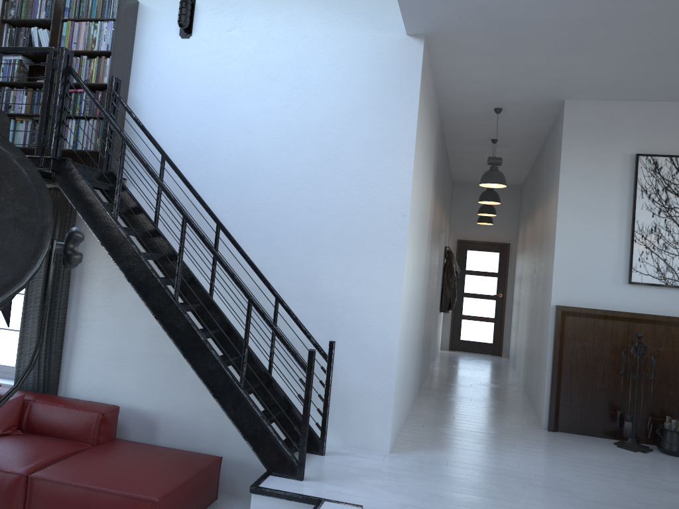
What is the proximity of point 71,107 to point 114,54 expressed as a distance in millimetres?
596

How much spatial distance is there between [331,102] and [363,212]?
3.15ft

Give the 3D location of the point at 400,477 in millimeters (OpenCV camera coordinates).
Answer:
(413, 1680, 4001)

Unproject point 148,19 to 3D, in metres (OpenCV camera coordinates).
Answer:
(-1.73, -1.91, 5.30)

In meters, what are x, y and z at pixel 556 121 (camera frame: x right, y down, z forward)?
(2.42, -1.22, 6.55)

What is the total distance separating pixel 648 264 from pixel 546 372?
142 centimetres

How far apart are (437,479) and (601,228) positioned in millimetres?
3136

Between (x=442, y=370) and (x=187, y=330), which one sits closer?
(x=187, y=330)

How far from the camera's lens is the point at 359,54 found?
190 inches

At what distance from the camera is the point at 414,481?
3.95m

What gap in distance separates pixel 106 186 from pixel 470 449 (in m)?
3.66

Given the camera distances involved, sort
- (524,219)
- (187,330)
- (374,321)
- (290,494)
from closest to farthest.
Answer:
1. (290,494)
2. (187,330)
3. (374,321)
4. (524,219)

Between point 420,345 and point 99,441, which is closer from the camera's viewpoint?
point 99,441

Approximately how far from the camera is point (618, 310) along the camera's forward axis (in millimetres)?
5713

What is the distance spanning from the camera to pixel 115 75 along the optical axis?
5.08m

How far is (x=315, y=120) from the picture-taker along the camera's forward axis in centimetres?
487

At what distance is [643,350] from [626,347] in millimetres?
260

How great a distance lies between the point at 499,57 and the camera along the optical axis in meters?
5.04

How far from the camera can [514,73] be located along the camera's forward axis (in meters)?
5.38

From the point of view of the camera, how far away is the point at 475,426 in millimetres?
5617

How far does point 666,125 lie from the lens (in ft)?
18.9

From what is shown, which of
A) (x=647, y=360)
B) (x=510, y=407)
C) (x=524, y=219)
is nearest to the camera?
(x=647, y=360)

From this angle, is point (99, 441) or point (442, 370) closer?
point (99, 441)
